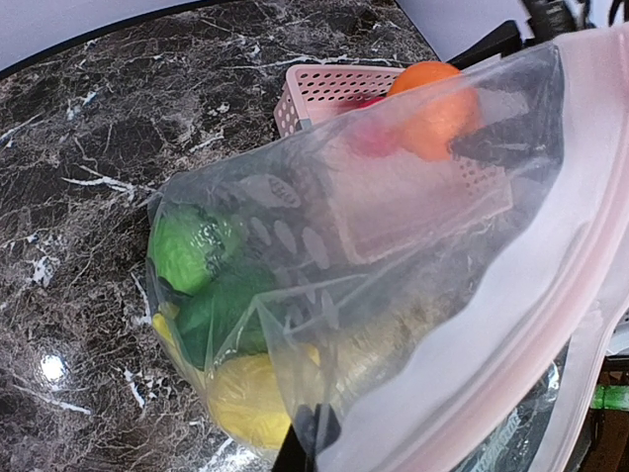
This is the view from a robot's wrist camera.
[request] what's the real distance the spot at pixel column 365, row 49 to the spot at pixel column 341, row 104
I need it in mm. A rough figure will do. Tell me briefly.
[reply] About 145 mm, straight-line.
[request] What's the distance from my viewpoint to the spot at pixel column 56, row 55 in mm? A rough figure will do. Answer in a sentence.
[reply] It's 284 mm away.
[request] Is the camera more than 210 mm away from the spot at pixel column 341, row 104?
[reply] Yes.
[request] The spot at pixel column 365, row 49 — depth in mm? A rough figure will do. Tell me briefly.
[reply] Around 484 mm.
[request] How far from the camera would you say the spot at pixel column 91, row 163 is in mm? A rough figure will do. Tell me briefly.
[reply] Estimated at 288 mm.
[request] The spot at pixel column 241, row 16 — depth in mm? A rough figure will do. Answer in a sentence.
[reply] The spot at pixel column 241, row 16 sits about 401 mm away.
